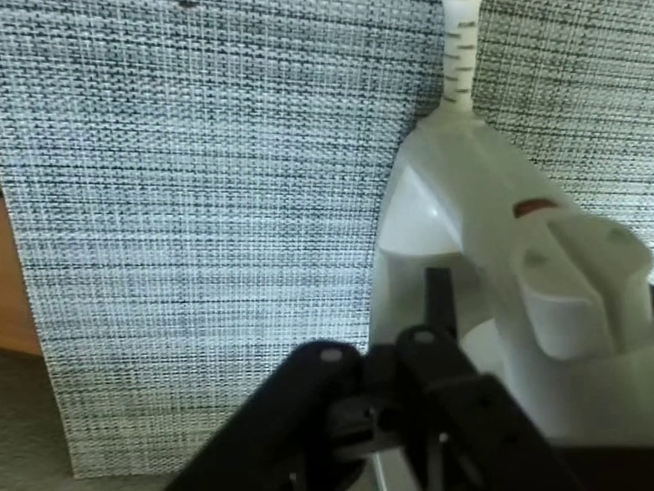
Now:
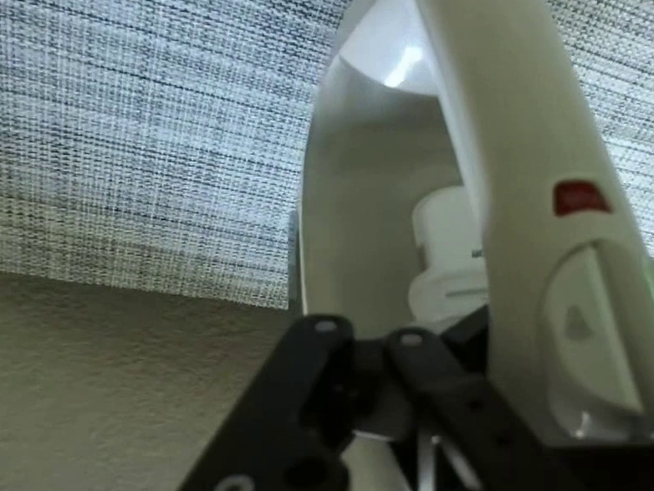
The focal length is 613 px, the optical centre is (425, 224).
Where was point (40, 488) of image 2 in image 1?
out of view
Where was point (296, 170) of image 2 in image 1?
hidden
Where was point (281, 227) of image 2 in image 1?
hidden
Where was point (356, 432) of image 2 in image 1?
on the gripper
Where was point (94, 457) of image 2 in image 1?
out of view
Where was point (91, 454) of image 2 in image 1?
out of view
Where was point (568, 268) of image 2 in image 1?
moved
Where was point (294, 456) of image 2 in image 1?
on the gripper
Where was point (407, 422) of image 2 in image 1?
on the gripper
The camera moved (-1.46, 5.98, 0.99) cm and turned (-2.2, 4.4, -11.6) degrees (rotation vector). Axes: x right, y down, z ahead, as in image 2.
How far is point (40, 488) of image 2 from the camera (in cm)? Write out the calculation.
Same point in image 1: out of view, so can't triangulate
Depth by eye: about 27.9 cm
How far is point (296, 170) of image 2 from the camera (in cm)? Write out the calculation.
Same point in image 1: hidden, so can't triangulate
Depth by eye: about 29.6 cm
